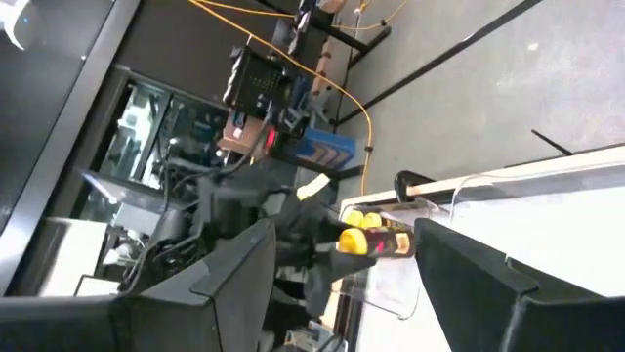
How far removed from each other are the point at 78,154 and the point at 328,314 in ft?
10.952

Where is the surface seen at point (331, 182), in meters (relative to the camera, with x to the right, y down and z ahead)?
(0.115, 0.053, 3.012)

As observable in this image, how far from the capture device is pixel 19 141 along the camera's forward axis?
277.7 centimetres

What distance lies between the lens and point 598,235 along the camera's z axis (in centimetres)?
34.2

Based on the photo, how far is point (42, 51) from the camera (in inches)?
115.99

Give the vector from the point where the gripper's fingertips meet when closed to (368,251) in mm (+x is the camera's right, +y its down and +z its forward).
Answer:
(55, 82, 316)

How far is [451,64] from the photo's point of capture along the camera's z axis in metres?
2.063

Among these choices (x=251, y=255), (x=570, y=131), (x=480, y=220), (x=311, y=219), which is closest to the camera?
(x=251, y=255)

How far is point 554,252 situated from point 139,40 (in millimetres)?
3954

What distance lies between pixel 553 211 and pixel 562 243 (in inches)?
1.61

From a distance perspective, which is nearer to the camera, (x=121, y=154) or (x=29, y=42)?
(x=29, y=42)

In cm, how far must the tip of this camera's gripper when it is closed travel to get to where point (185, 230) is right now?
31.8

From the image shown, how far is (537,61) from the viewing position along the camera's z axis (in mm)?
1495

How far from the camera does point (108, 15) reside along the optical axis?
3.272 m

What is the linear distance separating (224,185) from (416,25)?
2.760 m

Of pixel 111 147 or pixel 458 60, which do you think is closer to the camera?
pixel 458 60

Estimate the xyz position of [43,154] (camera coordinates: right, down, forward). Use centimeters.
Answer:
(-251.4, -20.7, 286.4)

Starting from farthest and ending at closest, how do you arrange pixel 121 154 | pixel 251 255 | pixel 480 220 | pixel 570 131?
pixel 121 154 > pixel 570 131 > pixel 480 220 > pixel 251 255

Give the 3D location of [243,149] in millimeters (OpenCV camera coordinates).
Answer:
(-574, -209, 2412)

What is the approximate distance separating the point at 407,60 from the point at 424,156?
39.54 inches

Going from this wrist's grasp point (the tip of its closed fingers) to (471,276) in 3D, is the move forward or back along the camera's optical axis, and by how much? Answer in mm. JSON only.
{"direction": "back", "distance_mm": 36}

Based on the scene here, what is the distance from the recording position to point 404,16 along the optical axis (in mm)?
2871

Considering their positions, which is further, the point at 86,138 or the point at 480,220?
the point at 86,138

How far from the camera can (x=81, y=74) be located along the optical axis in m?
3.086

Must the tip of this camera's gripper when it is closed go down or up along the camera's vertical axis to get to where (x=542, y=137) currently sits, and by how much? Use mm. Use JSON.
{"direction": "up", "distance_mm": 181}

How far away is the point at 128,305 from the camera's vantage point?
0.036 m

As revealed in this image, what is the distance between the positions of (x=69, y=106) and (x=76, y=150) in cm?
42.0
